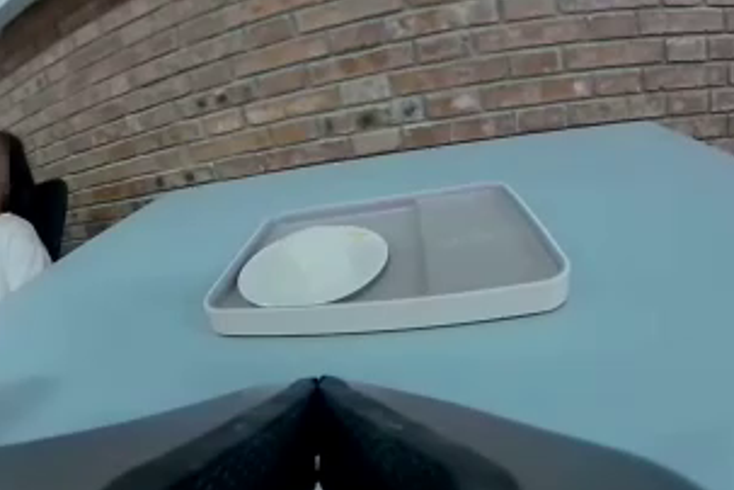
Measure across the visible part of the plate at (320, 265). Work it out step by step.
True size ≈ 15.5 cm
Opposite edges: (242, 269), (385, 262)
Size in pixels = sqrt((385 - 242)^2 + (269 - 262)^2) = 143 px
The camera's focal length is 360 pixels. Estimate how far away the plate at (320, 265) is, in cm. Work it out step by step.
Depth = focal length * true size / size in pixels = 360 * 15.5 / 143 = 39.0 cm
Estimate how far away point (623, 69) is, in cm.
62.7
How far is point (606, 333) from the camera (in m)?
0.215
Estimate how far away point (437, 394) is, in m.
0.217
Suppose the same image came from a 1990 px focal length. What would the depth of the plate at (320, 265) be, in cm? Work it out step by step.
Depth = focal length * true size / size in pixels = 1990 * 15.5 / 143 = 215.7 cm
